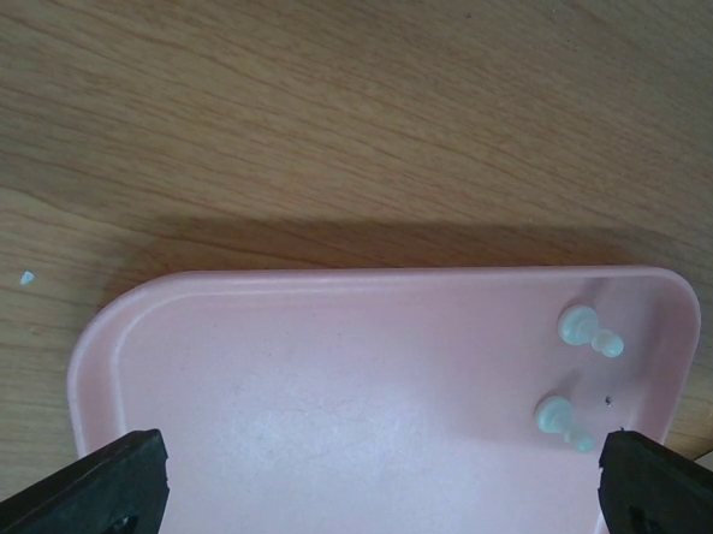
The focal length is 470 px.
To get my fingers lined up with the white pawn at (578, 321), which way and how far do I move sideways?
[A] left by 7.3 centimeters
[B] right by 7.3 centimeters
Answer: [B]
how much to nudge the hand left or right for the pink tray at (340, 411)
In cm, please.
Answer: Left by 1.5 centimeters.
Camera-to-white pawn at (578, 321) range?
[A] 17.5 centimeters
[B] 37.4 centimeters
[C] 80.1 centimeters
Answer: [A]
How far into the scene is the pink tray, counting from the camera?
[A] 36.1 centimeters
[B] 16.5 centimeters
Answer: [B]
